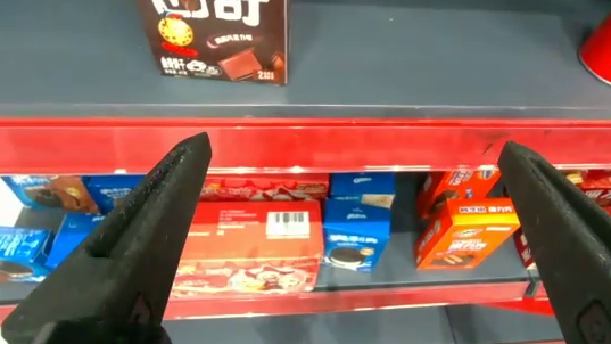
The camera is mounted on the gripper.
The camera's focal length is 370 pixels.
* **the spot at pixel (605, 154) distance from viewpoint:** 11.0 in
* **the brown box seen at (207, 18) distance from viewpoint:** 8.9 in
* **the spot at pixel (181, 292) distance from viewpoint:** 22.1 in
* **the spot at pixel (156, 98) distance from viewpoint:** 10.1 in
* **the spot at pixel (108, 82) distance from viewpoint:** 10.5 in
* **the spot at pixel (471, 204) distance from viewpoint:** 20.1 in
